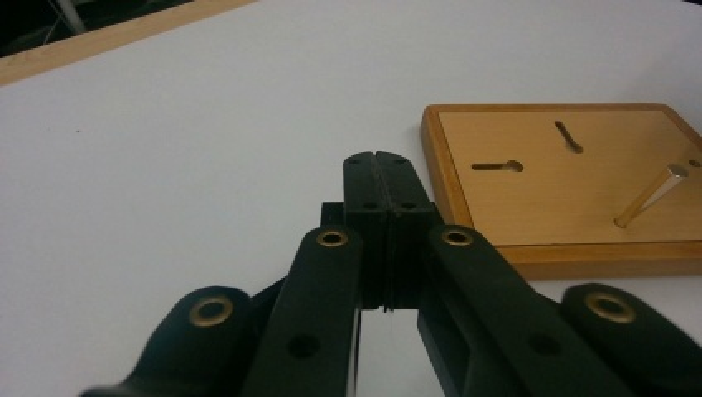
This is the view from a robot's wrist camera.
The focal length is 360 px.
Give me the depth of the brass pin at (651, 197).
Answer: In camera coordinates, the brass pin at (651, 197) has a depth of 166 millimeters.
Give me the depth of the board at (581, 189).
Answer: In camera coordinates, the board at (581, 189) has a depth of 198 millimeters.
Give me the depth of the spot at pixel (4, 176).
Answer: In camera coordinates, the spot at pixel (4, 176) has a depth of 221 millimeters.
